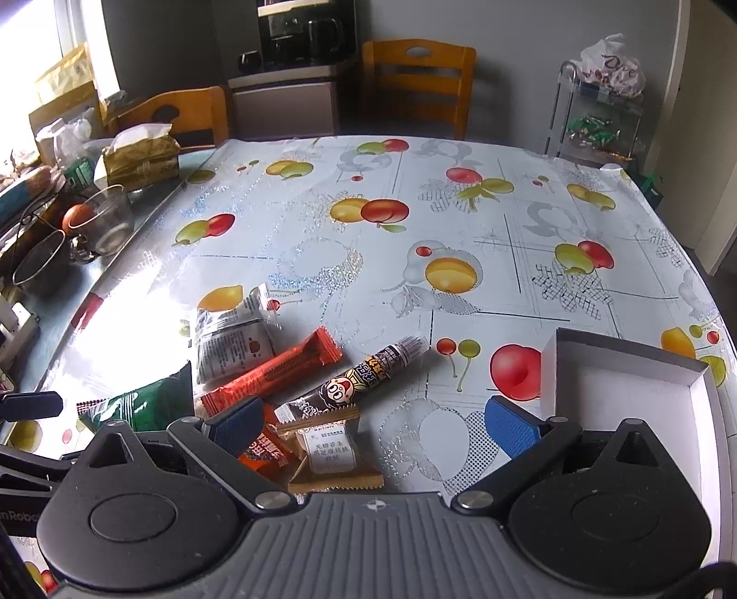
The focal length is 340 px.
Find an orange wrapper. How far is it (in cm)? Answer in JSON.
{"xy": [282, 371], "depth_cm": 26.4}
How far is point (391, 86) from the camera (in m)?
1.118
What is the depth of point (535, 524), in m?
0.046
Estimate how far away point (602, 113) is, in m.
0.964
